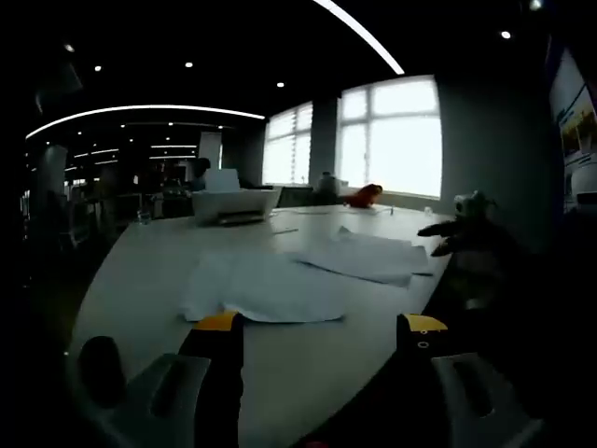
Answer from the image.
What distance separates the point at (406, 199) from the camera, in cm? That's 235.4 centimetres.
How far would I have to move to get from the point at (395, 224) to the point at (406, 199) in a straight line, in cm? Close to 158.1 centimetres.
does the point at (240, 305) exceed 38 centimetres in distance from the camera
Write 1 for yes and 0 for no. 0
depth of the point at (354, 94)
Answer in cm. Maybe 268.4 centimetres.
